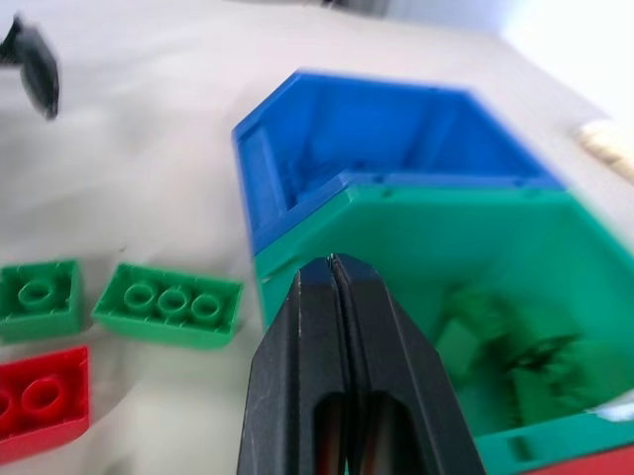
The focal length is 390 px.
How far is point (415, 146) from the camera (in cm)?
30.4
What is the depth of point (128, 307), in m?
0.175
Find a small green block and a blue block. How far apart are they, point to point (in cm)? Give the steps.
Small green block: pixel (459, 346), depth ~ 19.8 cm
Blue block: pixel (327, 134), depth ~ 27.7 cm
Gap in the image plane ~ 14.4 cm
Depth gap = 27.7 - 19.8 = 7.9 cm
Distance = sqrt(gap in the image plane**2 + depth gap**2) = sqrt(14.4**2 + 7.9**2) = 16.4 cm
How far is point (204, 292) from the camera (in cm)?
18.9
